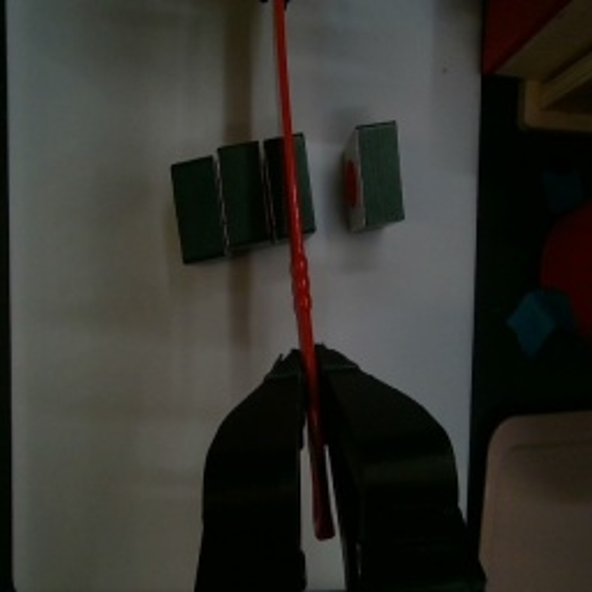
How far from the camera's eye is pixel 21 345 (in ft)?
0.70

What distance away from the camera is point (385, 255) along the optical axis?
224 mm

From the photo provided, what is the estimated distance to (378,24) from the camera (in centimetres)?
21.8

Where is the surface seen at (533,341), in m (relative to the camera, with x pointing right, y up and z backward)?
(0.151, -0.022, -0.231)

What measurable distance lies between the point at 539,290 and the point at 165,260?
0.24m

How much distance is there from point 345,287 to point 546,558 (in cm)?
19.4

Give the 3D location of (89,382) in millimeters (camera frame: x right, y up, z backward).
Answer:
(-127, -39, -218)

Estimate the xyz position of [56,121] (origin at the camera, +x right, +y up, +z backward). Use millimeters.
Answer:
(-142, 77, -211)

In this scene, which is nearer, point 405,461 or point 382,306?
point 405,461

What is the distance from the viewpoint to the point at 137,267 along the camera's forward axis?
0.22 metres

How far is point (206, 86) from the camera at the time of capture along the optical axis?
8.43 inches

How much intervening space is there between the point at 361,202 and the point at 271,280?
0.215 ft

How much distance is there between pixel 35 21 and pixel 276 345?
199 millimetres

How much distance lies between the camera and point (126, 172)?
0.21m

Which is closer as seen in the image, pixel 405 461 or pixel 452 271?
pixel 405 461

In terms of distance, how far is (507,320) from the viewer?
0.753 ft

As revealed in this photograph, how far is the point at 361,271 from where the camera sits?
22.4 centimetres

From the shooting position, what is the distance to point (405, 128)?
0.22 metres

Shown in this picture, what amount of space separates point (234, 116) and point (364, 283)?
4.28 inches

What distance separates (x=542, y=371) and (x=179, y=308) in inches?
9.16
